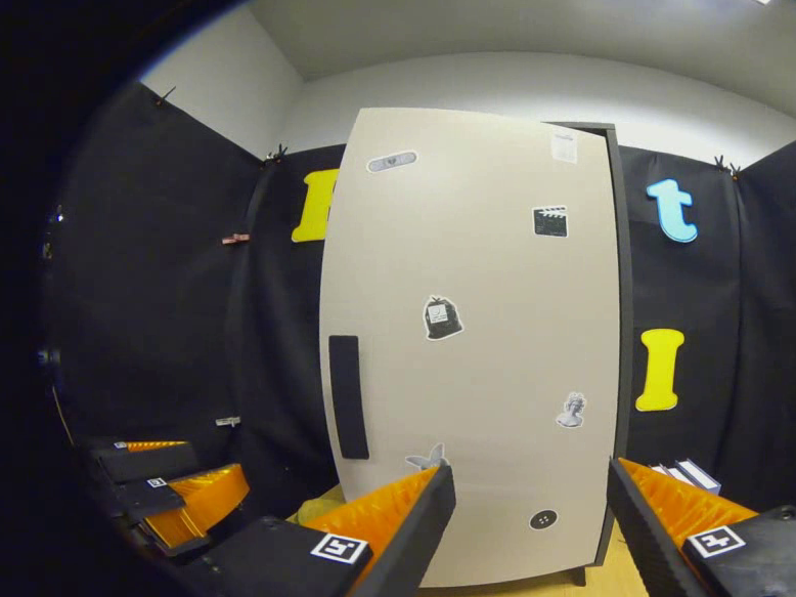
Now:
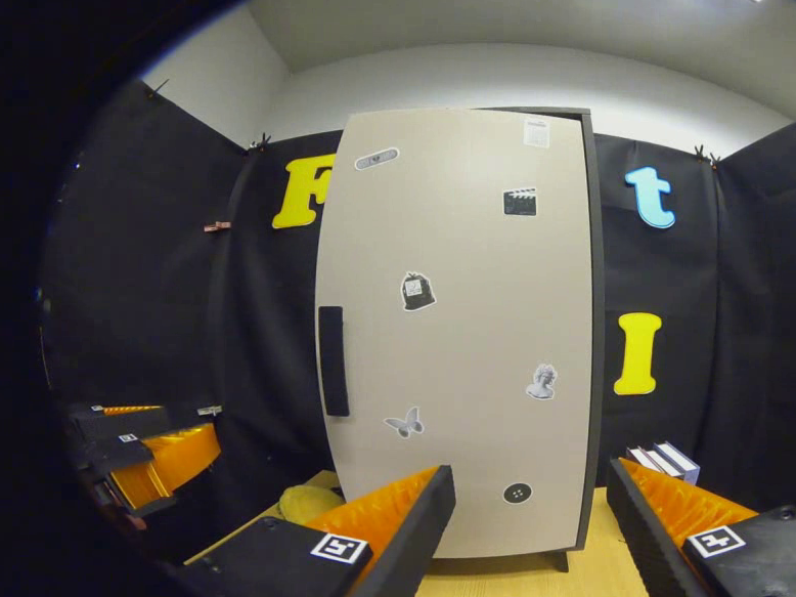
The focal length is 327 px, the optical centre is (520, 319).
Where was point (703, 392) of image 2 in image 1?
[724, 407]
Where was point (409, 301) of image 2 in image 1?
[433, 328]
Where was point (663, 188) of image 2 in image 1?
[685, 201]
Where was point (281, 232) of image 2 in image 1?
[301, 246]
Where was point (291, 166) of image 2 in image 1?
[309, 178]
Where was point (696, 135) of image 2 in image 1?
[715, 145]
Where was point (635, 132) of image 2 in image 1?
[655, 143]
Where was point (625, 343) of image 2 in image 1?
[648, 359]
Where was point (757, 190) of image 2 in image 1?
[779, 202]
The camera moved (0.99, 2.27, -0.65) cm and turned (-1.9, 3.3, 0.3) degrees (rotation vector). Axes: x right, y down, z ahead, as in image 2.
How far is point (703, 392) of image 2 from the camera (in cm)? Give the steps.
Match in image 1: (724, 407)
Lens distortion: too large to triangulate
Estimated depth ≈ 107.9 cm
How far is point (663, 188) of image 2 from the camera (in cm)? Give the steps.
Match in image 1: (685, 201)
Lens distortion: too large to triangulate
Estimated depth ≈ 106.7 cm
